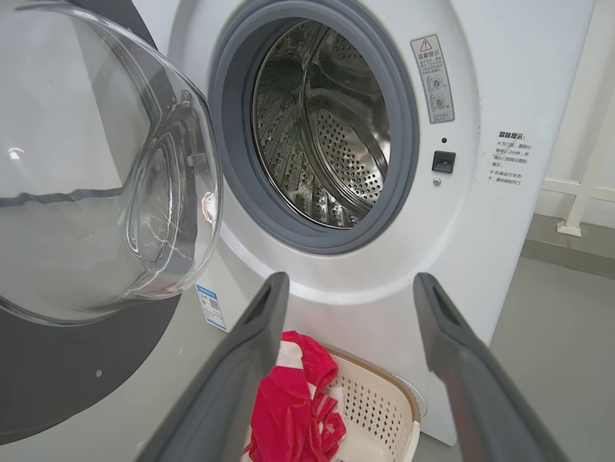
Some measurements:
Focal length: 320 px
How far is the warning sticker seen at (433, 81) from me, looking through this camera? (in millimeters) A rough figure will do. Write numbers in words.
Three hundred twenty-one millimetres.
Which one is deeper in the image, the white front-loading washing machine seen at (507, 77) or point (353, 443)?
Point (353, 443).
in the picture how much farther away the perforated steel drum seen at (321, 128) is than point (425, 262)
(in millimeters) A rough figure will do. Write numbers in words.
Four hundred fifty-nine millimetres.
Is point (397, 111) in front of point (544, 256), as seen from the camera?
Yes.
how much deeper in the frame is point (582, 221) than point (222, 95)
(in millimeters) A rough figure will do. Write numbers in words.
Five hundred ninety-six millimetres.
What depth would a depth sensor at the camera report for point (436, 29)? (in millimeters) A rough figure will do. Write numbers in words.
Three hundred four millimetres.
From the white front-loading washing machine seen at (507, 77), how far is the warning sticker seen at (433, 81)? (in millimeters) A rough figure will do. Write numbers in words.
Seventy-four millimetres.
